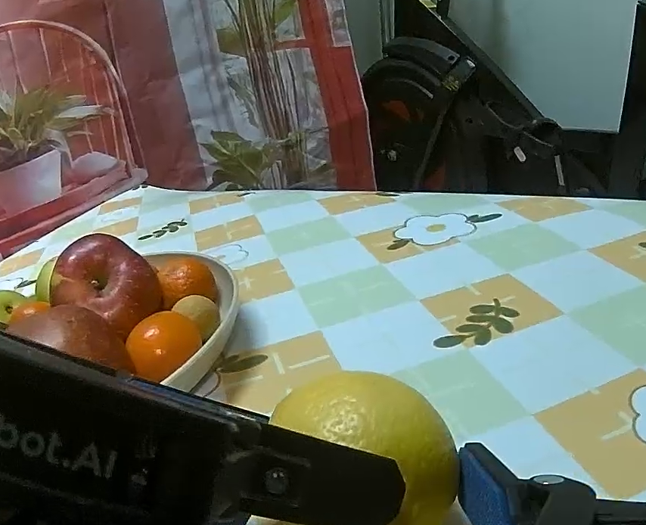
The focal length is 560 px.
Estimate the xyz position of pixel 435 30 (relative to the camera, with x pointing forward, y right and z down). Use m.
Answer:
(1.095, 0.226, -0.487)

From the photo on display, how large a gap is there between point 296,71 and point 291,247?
812 mm

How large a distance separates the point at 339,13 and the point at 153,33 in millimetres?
401

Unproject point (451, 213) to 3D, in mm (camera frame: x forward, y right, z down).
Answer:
(402, 92, -36)

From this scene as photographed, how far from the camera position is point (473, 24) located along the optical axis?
4.389 feet

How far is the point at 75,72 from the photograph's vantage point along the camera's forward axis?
0.89m

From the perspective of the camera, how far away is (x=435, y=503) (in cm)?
12.5

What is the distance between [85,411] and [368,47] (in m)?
1.52

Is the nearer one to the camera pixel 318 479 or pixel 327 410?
pixel 318 479

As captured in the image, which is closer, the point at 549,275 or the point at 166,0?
the point at 549,275

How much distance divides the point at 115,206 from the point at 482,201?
433mm

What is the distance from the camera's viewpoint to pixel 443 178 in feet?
4.04

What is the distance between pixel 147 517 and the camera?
0.07 m

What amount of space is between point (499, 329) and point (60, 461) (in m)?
0.23

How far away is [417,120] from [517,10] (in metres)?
0.39

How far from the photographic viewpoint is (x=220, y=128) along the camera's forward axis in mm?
1070

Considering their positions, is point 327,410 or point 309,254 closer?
point 327,410

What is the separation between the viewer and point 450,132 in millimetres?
1154

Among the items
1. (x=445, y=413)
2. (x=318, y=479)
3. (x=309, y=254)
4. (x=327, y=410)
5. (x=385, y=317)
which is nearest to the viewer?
(x=318, y=479)

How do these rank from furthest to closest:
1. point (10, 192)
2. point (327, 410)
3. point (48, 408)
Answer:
point (10, 192), point (327, 410), point (48, 408)

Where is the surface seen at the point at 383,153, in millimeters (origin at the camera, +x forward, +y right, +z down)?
(1338, 144, -264)

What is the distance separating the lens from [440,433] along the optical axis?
0.13 metres

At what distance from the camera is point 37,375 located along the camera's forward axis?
0.06 metres
